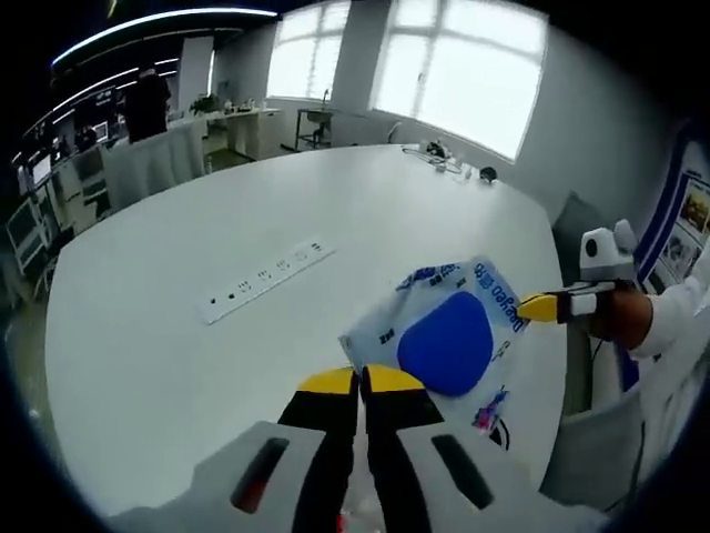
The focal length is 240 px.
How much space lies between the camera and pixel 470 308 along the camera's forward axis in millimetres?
191

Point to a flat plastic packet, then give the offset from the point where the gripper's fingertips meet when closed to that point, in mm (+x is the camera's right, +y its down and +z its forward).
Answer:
(455, 333), offset (77, 4, 44)

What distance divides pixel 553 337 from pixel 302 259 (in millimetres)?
590

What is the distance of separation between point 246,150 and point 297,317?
3.52 metres

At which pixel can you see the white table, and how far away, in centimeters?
(166, 333), 25.4 centimeters

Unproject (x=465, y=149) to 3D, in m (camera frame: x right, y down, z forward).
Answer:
(1.014, -1.119, 1.925)

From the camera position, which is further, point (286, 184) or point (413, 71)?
point (413, 71)

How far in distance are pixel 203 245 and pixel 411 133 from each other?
2.40 meters

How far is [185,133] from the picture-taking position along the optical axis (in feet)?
2.15

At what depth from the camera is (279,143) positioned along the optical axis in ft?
9.66

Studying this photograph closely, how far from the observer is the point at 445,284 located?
0.656ft

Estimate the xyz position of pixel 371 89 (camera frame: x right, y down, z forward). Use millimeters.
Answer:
(111, -2009, 2145)

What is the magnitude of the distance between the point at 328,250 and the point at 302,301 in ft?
0.46

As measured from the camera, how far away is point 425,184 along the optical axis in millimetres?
916

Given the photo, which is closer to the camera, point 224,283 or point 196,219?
point 224,283

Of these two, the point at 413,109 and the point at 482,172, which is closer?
the point at 482,172

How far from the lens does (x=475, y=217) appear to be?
774 mm

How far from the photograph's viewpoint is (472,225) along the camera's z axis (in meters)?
0.70

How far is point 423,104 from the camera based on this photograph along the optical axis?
198.9cm
